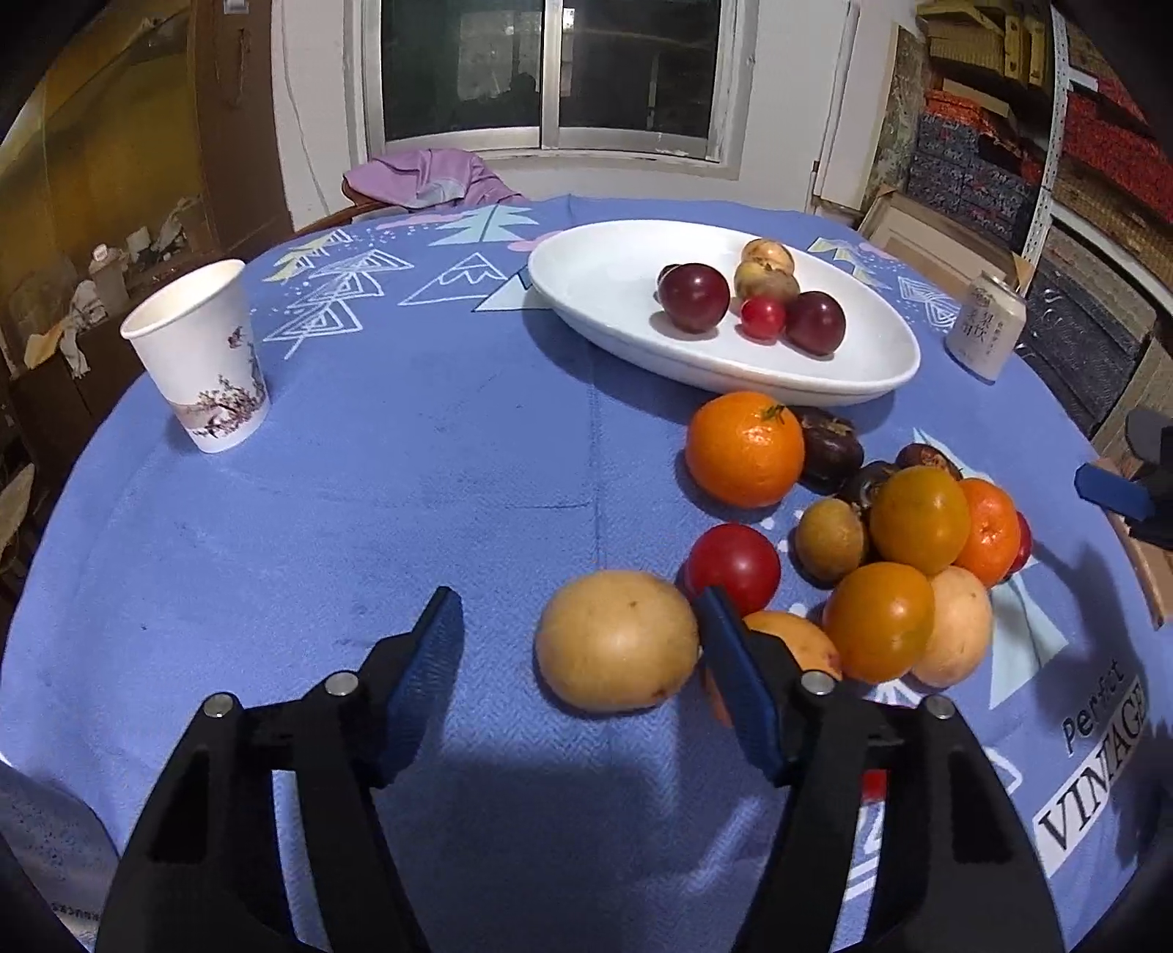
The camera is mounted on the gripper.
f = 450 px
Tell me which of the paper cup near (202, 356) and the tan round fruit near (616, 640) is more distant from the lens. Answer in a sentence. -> Out of the paper cup near (202, 356) and the tan round fruit near (616, 640), the one further from the camera is the paper cup.
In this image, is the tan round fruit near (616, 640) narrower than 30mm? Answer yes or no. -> no
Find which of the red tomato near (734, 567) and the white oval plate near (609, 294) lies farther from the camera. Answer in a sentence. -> Between the red tomato near (734, 567) and the white oval plate near (609, 294), the more distant from the lens is the white oval plate.
